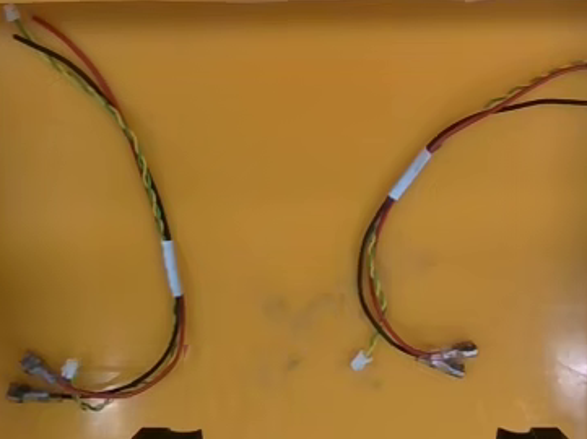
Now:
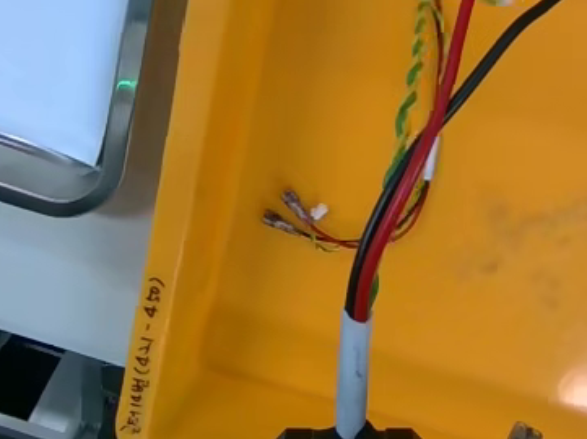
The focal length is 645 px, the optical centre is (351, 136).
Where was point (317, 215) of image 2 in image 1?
[69, 373]
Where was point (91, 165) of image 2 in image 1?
out of view
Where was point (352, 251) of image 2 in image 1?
[128, 400]
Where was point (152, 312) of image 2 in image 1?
out of view
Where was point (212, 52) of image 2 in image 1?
out of view
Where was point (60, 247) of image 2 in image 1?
out of view
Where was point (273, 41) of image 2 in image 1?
out of view
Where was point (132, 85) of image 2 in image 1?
out of view
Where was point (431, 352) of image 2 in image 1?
out of view
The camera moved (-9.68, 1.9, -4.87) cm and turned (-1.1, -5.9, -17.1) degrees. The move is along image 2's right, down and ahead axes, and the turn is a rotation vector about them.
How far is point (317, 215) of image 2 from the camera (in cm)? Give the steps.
Same point in image 1: (69, 373)
Lens distortion: small
With the camera's turn undone = (69, 373) rotated by (1.1, 5.9, 17.1) degrees = (94, 270)
Shift in x = 94 - 317 = -223 px
Pixels from centre = 94 - 351 = -257 px
Depth = (focal length * move right - pixels from centre * move ahead) / shift = (645 * (-9.68) - (-257) * (-4.87)) / (-223) = (-6243.6 - 1251.59) / (-223) = -7495.19 / (-223) = 33.6 cm
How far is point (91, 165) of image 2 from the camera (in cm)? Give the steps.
Same point in image 1: out of view, so can't triangulate
Depth: about 34.0 cm
